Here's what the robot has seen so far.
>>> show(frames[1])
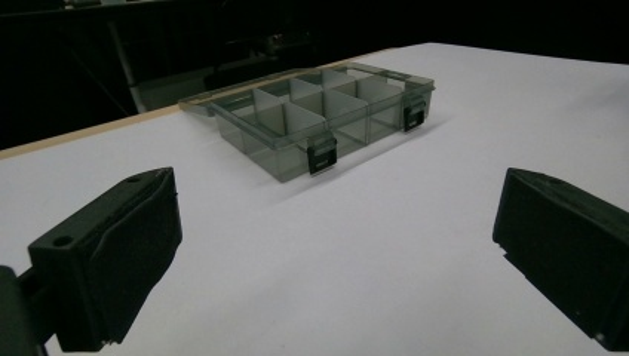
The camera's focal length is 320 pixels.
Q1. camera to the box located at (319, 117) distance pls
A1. approximately 27 cm

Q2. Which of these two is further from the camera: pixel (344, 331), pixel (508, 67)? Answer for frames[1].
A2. pixel (508, 67)

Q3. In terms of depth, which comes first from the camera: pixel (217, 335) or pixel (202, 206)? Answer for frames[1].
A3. pixel (217, 335)

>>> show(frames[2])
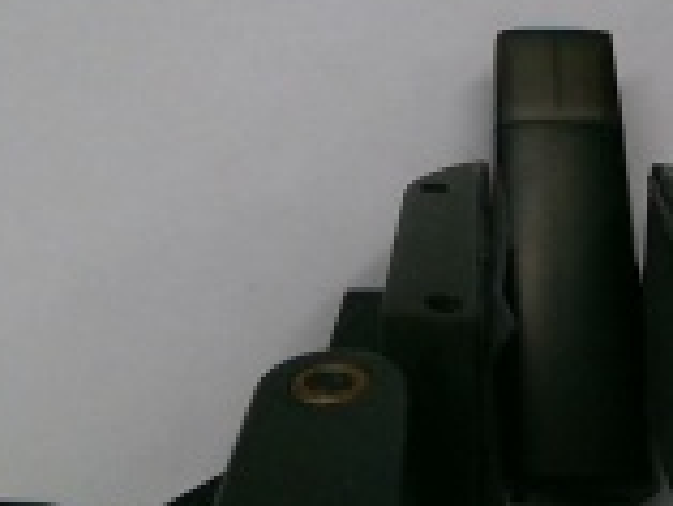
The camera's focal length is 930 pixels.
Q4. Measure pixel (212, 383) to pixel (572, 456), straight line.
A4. approximately 5 cm

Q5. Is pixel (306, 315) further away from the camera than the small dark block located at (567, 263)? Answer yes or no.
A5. yes

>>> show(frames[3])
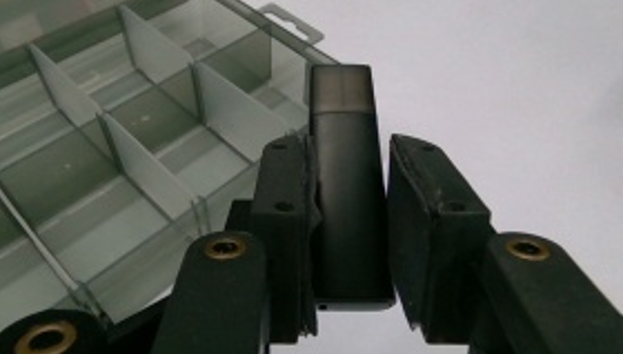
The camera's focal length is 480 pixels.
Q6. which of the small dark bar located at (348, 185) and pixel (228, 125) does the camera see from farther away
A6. pixel (228, 125)

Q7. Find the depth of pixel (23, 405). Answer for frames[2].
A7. approximately 12 cm

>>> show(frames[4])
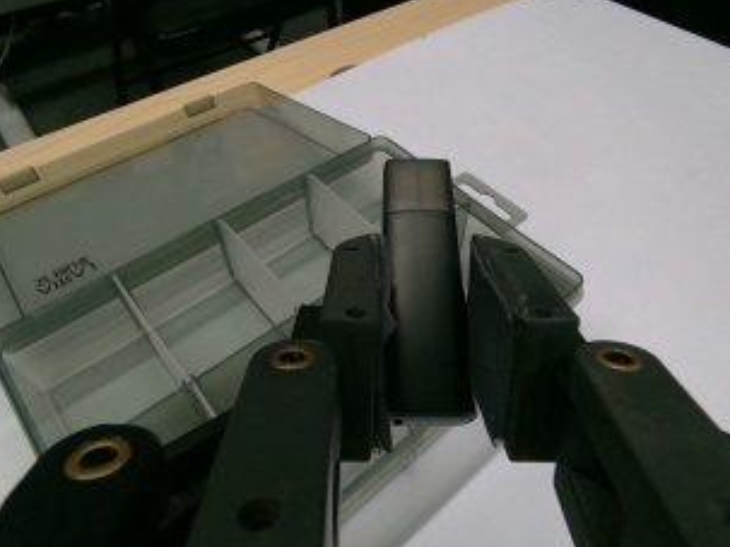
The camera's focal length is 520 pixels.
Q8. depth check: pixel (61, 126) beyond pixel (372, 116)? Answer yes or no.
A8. yes

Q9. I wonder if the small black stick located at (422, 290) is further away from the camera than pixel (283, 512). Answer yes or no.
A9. yes

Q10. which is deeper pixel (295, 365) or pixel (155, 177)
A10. pixel (155, 177)

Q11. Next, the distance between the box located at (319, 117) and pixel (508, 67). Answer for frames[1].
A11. approximately 40 cm

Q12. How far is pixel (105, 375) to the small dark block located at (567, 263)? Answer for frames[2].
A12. approximately 6 cm

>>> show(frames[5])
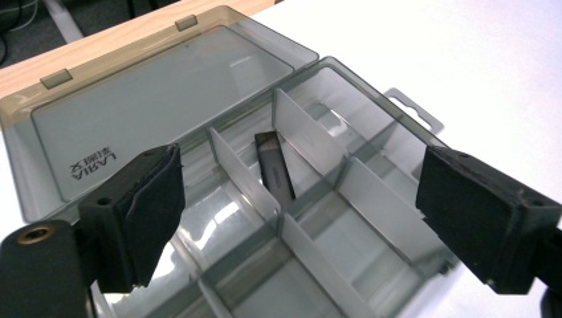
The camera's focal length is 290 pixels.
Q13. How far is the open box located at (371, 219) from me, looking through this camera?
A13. approximately 17 cm

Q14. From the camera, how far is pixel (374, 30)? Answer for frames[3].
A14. approximately 32 cm

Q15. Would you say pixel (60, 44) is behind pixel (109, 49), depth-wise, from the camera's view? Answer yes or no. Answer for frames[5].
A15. yes

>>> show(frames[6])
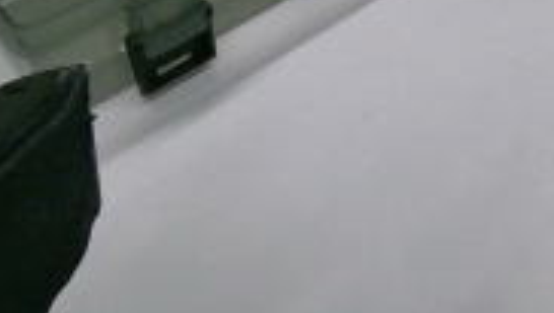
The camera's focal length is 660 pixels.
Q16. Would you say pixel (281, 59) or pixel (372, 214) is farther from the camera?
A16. pixel (281, 59)

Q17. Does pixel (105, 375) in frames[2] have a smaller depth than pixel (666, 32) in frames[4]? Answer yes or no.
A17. yes

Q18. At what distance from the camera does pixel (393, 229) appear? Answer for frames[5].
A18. approximately 16 cm

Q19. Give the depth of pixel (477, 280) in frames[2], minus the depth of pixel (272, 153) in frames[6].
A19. -11 cm

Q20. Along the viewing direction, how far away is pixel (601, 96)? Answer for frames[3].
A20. approximately 29 cm

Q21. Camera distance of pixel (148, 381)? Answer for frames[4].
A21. approximately 23 cm

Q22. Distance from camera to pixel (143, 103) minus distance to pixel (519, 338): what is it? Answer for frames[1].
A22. approximately 132 cm

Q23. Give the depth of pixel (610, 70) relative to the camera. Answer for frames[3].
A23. approximately 30 cm

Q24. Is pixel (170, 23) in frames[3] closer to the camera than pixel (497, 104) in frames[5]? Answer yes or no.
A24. no

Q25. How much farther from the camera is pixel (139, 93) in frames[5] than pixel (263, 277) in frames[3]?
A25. 15 cm

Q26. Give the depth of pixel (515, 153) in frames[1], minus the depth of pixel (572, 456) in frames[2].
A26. 19 cm

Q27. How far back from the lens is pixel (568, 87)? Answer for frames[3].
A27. approximately 29 cm

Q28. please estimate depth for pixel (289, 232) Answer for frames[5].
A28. approximately 15 cm

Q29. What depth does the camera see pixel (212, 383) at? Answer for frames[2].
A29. approximately 12 cm

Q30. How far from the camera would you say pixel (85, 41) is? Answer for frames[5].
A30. approximately 28 cm

